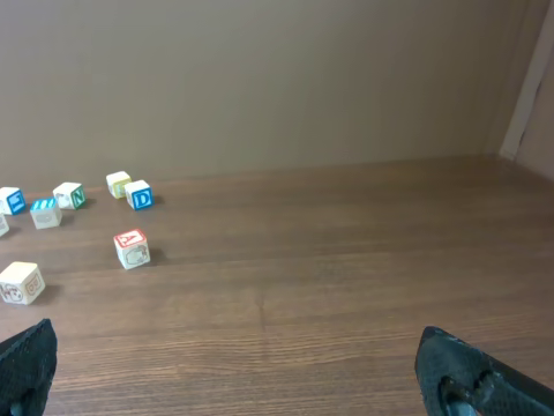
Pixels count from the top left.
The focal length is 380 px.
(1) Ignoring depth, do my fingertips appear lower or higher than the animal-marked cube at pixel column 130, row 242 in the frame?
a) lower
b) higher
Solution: a
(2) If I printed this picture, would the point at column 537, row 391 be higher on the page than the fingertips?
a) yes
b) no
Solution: b
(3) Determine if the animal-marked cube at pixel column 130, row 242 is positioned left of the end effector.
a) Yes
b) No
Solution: a
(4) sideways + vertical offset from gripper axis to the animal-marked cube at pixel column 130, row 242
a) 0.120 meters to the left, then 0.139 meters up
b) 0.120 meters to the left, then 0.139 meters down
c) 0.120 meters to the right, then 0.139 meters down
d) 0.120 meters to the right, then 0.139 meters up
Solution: b
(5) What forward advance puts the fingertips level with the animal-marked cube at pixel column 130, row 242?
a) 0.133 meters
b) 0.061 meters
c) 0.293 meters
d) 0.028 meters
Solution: c
